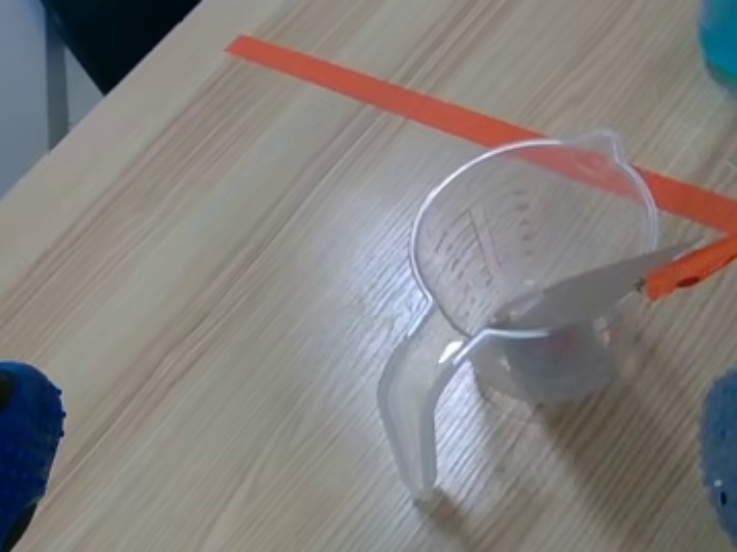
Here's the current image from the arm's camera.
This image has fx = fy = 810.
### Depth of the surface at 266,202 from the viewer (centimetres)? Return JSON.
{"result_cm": 49.3}

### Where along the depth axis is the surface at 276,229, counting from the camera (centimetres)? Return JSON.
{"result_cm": 47.8}

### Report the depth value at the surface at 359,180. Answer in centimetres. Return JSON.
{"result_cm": 48.2}

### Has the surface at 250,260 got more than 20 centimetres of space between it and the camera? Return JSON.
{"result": true}

